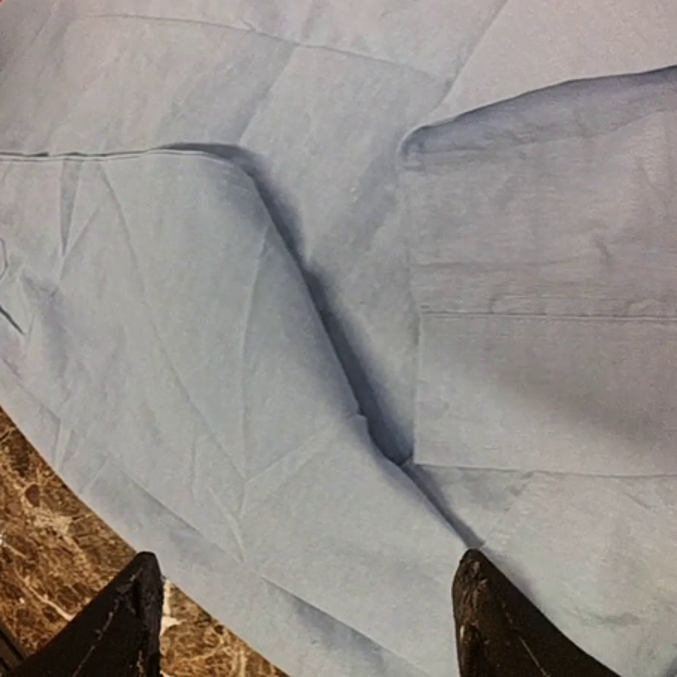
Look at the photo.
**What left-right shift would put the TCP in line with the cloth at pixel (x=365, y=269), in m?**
About 0.023 metres right.

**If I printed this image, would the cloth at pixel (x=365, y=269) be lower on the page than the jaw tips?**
No.

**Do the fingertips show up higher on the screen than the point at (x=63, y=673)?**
Yes.

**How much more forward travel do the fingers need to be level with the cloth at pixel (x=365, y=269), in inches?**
Around 5.3 inches to go.

